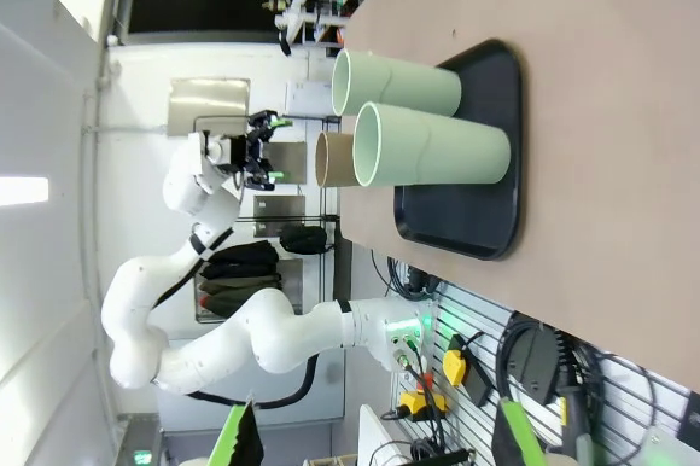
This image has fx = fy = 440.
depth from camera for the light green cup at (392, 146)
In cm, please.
39.9 centimetres
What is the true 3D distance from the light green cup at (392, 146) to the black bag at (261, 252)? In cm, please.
375.6 centimetres
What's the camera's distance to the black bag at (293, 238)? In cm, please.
413.7 centimetres
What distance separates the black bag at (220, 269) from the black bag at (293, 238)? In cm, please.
76.5 centimetres
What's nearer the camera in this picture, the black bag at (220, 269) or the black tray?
The black tray
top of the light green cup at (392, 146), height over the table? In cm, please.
16.1 centimetres
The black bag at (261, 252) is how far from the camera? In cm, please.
401.7 centimetres
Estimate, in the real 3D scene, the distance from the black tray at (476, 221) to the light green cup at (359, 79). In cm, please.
22.6 centimetres
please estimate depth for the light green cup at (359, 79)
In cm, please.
47.7 centimetres
